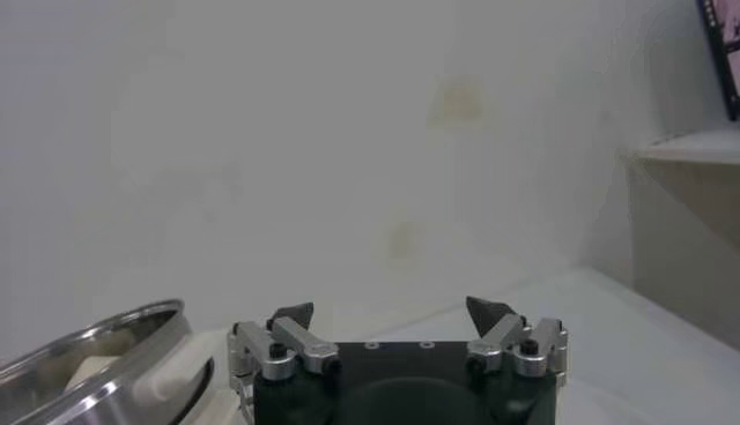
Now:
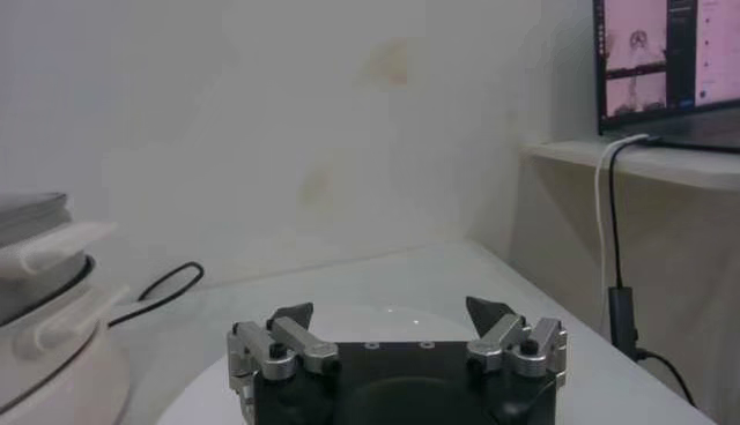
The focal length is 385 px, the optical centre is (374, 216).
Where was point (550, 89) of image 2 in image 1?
[652, 82]
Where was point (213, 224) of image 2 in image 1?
[309, 290]
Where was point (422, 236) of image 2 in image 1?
[526, 271]
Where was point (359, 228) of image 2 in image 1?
[454, 273]
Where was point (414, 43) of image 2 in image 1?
[482, 71]
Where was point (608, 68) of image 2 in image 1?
[727, 40]
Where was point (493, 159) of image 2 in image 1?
[594, 174]
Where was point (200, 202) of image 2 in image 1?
[294, 271]
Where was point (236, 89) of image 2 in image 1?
[311, 158]
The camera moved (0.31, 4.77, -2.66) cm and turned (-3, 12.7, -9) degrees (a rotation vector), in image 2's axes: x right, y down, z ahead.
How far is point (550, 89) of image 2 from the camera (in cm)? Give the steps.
Same point in image 1: (652, 82)
Lens distortion: small
Without the rotation = (652, 82) rotated by (3, -12.7, 9) degrees = (558, 112)
Parallax in y = 112 − 89 = 23 px
Pixels from centre = 112 − 216 = -104 px
Depth = (focal length × move down − pixels from centre × move ahead) / parallax = (385 × 4.77 − (-104) × (-2.66)) / 23 = (1836.45 − 276.64) / 23 = 1559.81 / 23 = 67.8 cm
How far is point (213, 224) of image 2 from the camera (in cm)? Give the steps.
Same point in image 1: (309, 290)
Lens distortion: small
Without the rotation = (309, 290) rotated by (3, -12.7, 9) degrees = (207, 255)
Parallax in y = 255 − 224 = 31 px
Pixels from centre = 255 − 216 = 39 px
Depth = (focal length × move down − pixels from centre × move ahead) / parallax = (385 × 4.77 − 39 × (-2.66)) / 31 = (1836.45 − (-103.74)) / 31 = 1940.19 / 31 = 62.6 cm
